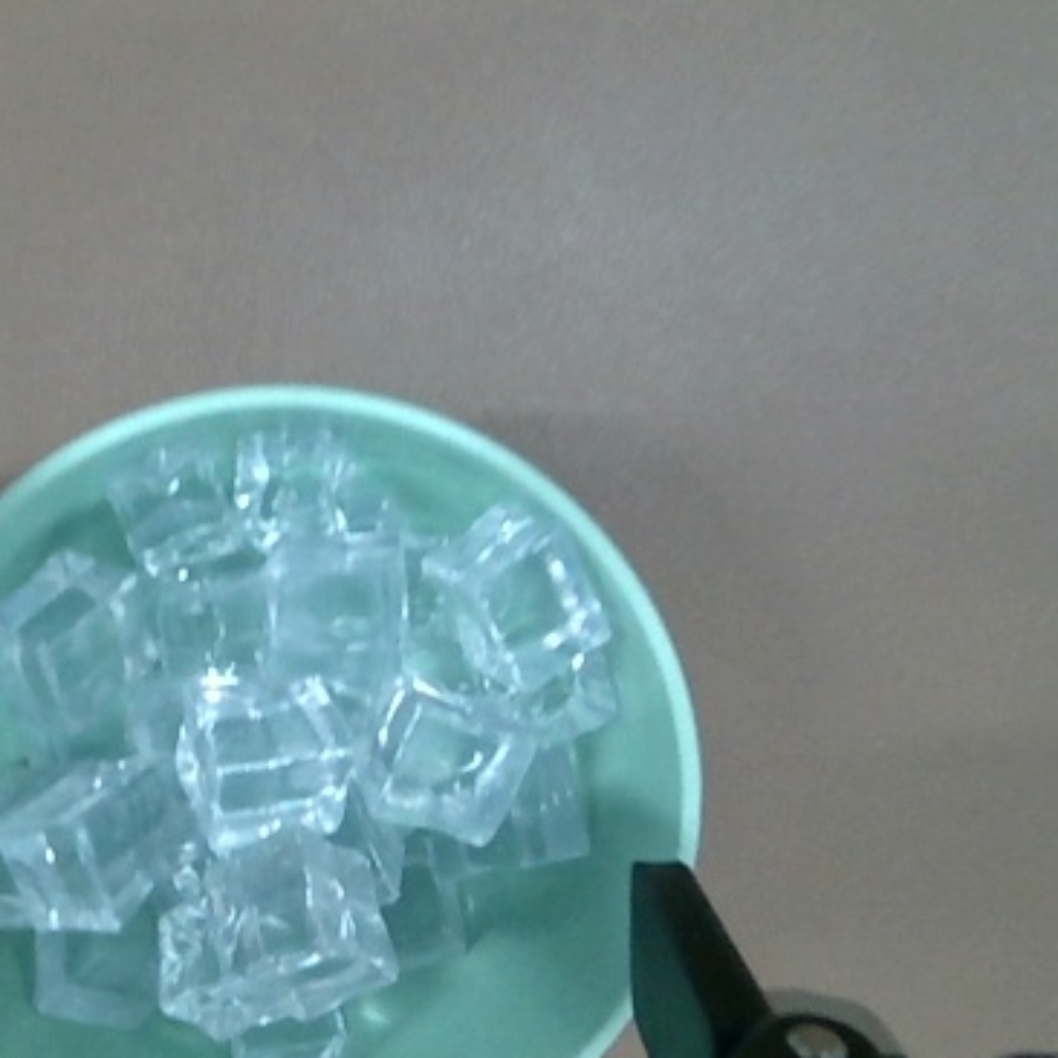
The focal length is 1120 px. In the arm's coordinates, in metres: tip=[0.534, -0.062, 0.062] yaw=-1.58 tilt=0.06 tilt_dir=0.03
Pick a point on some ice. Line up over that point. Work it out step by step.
Ice: at (284, 781)
Spot straight below the gripper: (312, 819)
Error right in the picture ~ -0.004 m
Error up in the picture ~ 0.007 m
Picture right, in the arm's axes = (cos(yaw), sin(yaw)) = (cos(-1.58), sin(-1.58)) = (-0.009, -1.000)
Picture up, in the arm's axes = (-sin(yaw), cos(yaw)) = (1.000, -0.009)
Move = error right * picture right + error up * picture up = -0.004 * (-0.009, -1.000) + 0.007 * (1.000, -0.009) = (0.007, 0.004) m
Target = tip + move = (0.534, -0.062) + (0.007, 0.004) = (0.541, -0.058) m
Distance to move = sqrt(0.007**2 + 0.004**2) = 0.008 m
Lined up before the move (within 0.02 m)? 0.008 < 0.02, so yes
